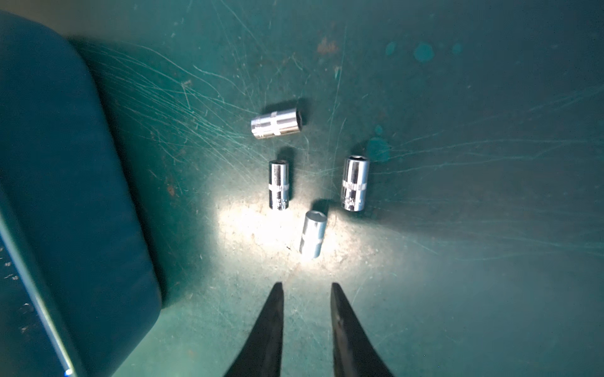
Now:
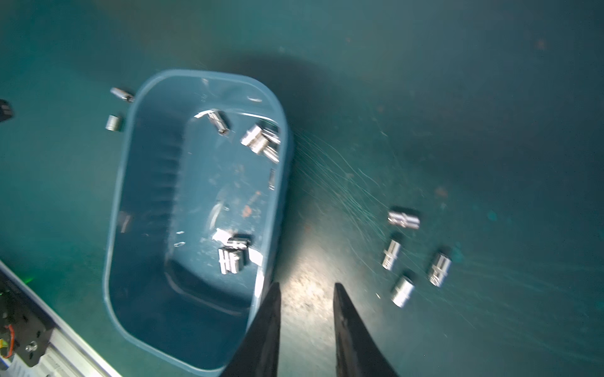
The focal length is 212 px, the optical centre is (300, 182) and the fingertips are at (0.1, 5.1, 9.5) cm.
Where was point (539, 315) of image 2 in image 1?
[535, 196]
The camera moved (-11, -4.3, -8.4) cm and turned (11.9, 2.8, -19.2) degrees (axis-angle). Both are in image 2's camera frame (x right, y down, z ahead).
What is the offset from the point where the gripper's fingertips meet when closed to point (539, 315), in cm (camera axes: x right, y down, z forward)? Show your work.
Match in image 1: (535, 196)
Lens distortion: small
With the camera's turn undone = (535, 196) rotated by (-11.9, -2.8, 19.2) degrees = (504, 317)
Disparity in x = 504 - 539 = -35 px
Pixels from centre = 504 - 300 = 204 px
Depth = (focal length * move right - pixels from centre * move ahead) / disparity = (212 * (-11) - 204 * (-8.4)) / (-35) = (-2332 - (-1713.6)) / (-35) = -618.4 / (-35) = 17.7 cm
Right of the camera: about 20.0 cm
Down from the camera: about 10.4 cm
Offset = (right, down, depth) - fingertips = (20.0, 10.4, 17.7) - (0.1, 5.1, 9.5) = (19.9, 5.3, 8.2) cm
Would the fingertips close on that exact spot? no
